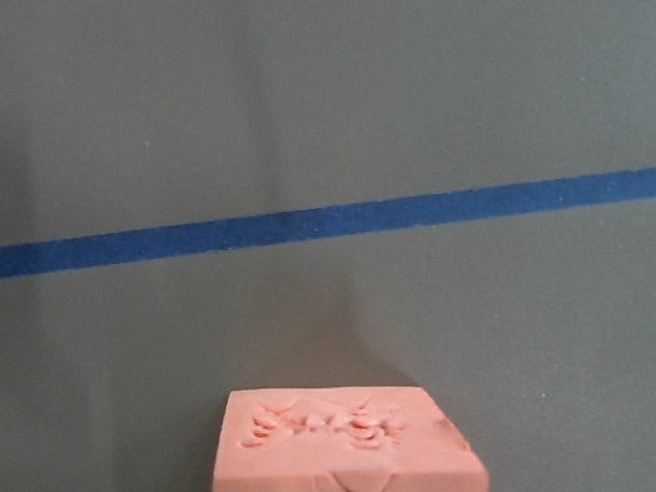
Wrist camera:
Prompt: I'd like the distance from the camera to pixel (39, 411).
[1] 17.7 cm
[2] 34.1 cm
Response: 1

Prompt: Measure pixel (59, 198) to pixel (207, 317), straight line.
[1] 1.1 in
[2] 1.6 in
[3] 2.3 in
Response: 3

